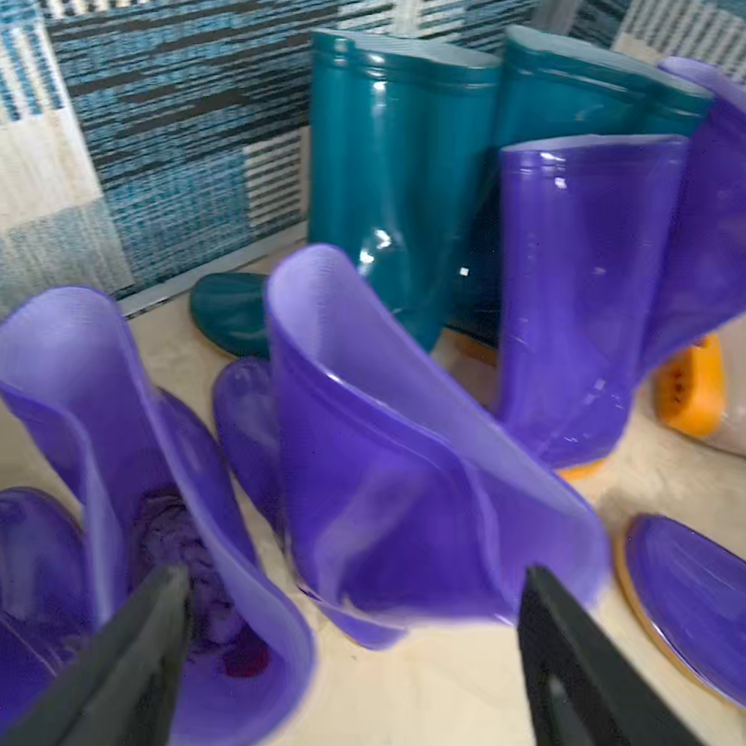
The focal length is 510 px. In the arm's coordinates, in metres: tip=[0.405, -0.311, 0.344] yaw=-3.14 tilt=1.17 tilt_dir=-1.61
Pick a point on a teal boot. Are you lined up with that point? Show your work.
Teal boot: at (403, 98)
Going straight down, the gripper lands at: (309, 709)
Gap right in the image ≈ 0.042 m
Gap up in the image ≈ 0.316 m
Image right, in the arm's axes = (cos(yaw), sin(yaw)) = (cos(-3.14), sin(-3.14)) = (-1.000, -0.002)
Image up, in the arm's axes = (-sin(yaw), cos(yaw)) = (0.002, -1.000)
Move = gap right × image right + gap up × image up = 0.042 × (-1.000, -0.002) + 0.316 × (0.002, -1.000) = (-0.041, -0.316) m
Goal = tip + move = (0.405, -0.311) + (-0.041, -0.316) = (0.364, -0.627) m
Distance to move = √((-0.041)² + (-0.316)²) = 0.319 m
Lined up (within 0.02 m)? 0.319 ≥ 0.02, so no
